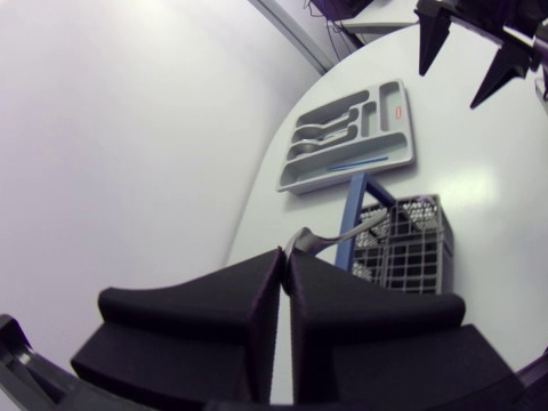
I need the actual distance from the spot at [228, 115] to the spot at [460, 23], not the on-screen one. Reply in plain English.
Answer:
Measured point to point, the spot at [228, 115] and the spot at [460, 23] are 808 millimetres apart.
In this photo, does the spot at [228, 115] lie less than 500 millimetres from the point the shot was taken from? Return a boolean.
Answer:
False
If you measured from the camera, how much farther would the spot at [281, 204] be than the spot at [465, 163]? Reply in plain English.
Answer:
The camera's distance to the spot at [281, 204] is greater than its distance to the spot at [465, 163] by 353 millimetres.
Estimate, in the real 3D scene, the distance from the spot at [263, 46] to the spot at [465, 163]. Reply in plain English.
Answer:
A string stretched from the spot at [263, 46] to the spot at [465, 163] would measure 1029 millimetres.
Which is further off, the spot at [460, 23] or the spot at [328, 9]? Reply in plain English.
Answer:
Comparing how far the spot at [460, 23] and the spot at [328, 9] are from the camera, the farther is the spot at [328, 9].
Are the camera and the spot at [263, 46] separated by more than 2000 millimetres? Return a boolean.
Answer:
False
